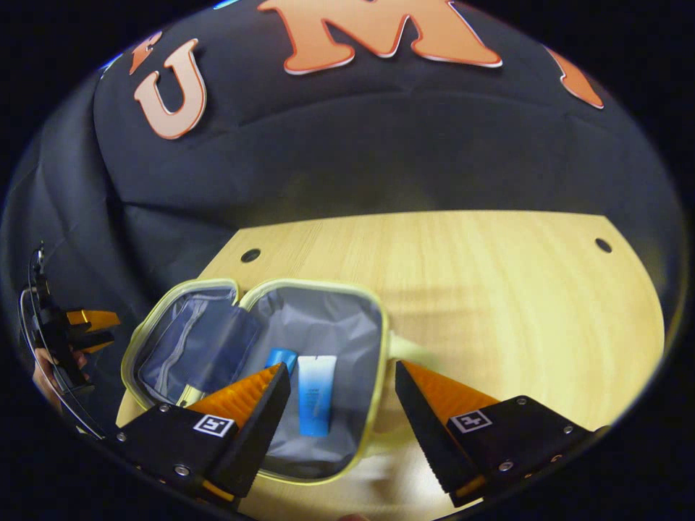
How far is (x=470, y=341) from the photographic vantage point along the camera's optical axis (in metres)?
0.27

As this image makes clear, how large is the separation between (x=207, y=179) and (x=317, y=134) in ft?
1.04

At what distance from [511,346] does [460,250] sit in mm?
226

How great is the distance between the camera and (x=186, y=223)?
2.031 feet

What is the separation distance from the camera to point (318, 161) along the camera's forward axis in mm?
420

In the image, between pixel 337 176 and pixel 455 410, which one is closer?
pixel 455 410

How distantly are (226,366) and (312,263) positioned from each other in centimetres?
28.0

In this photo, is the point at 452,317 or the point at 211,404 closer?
the point at 211,404

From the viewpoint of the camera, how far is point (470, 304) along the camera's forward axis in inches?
12.28

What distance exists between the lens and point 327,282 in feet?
1.01

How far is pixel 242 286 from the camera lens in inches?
17.78

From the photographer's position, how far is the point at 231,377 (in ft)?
0.80

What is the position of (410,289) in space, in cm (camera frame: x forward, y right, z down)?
(36.1, 10.2, 5.3)

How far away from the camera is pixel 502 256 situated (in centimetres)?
36.8

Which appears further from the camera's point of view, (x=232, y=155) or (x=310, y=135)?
(x=232, y=155)

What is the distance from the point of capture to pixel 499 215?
0.46 m

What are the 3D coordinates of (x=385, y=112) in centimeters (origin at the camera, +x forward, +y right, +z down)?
(31.3, 6.7, -28.3)

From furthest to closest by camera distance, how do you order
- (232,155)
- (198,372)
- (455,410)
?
(232,155) → (198,372) → (455,410)

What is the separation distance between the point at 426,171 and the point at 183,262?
2.667 feet

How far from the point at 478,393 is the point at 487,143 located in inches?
17.03

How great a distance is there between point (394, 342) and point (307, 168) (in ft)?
1.30

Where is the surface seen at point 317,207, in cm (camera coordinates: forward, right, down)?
(53.1, -7.0, -14.2)

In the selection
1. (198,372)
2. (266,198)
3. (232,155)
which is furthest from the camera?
(266,198)
